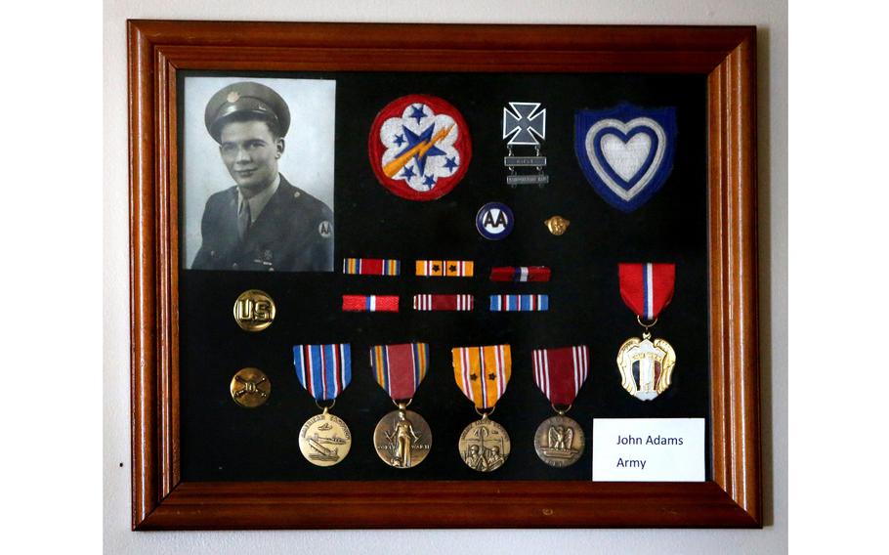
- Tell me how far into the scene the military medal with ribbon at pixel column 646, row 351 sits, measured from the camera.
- Looks like 66.5 centimeters.
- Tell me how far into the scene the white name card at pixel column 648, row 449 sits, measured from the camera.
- Looks like 66.4 centimeters.
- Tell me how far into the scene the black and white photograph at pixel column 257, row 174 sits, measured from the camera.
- Looks like 65.8 centimeters.
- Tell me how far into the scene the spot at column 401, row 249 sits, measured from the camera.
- Looks like 66.0 centimeters.
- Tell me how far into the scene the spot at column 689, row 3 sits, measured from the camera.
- Looks like 66.6 centimeters.
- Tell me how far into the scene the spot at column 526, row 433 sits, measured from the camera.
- Looks like 66.3 centimeters.
